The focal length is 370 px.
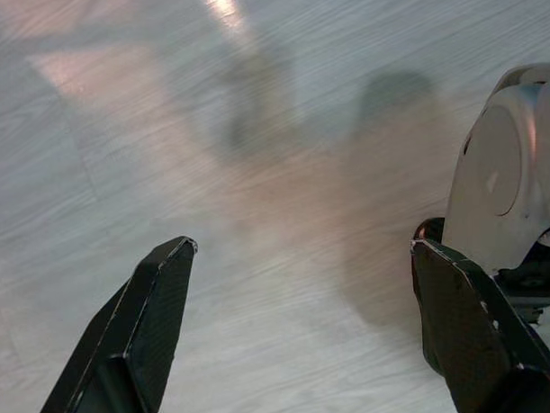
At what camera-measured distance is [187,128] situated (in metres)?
0.52

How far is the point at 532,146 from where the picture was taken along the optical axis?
19.7cm

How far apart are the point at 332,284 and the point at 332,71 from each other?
0.958 ft

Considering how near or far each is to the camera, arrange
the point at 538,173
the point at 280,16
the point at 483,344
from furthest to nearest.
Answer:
1. the point at 280,16
2. the point at 538,173
3. the point at 483,344

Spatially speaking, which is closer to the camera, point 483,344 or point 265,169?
point 483,344

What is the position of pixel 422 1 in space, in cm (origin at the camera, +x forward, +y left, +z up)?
(45.5, -18.7, 26.0)

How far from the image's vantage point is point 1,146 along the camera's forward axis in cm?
57.5

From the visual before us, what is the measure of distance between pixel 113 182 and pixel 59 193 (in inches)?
3.67

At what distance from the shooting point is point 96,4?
530 millimetres

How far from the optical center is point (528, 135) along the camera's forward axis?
199 mm

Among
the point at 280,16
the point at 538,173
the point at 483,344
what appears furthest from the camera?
the point at 280,16

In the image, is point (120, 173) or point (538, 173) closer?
point (538, 173)

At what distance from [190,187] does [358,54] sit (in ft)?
0.96

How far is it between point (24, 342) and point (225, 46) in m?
0.57

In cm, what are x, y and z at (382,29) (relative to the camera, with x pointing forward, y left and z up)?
(46.6, -13.8, 22.9)

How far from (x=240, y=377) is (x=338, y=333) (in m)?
0.17

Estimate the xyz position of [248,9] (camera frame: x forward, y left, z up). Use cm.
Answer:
(49.4, 3.5, 26.8)

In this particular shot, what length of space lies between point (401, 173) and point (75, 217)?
0.48 metres

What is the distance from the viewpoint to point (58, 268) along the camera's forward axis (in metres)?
0.58

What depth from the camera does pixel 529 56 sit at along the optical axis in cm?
43.6

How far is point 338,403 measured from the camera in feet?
1.74

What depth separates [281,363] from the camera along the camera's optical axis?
1.781 feet

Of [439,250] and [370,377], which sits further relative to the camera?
[370,377]
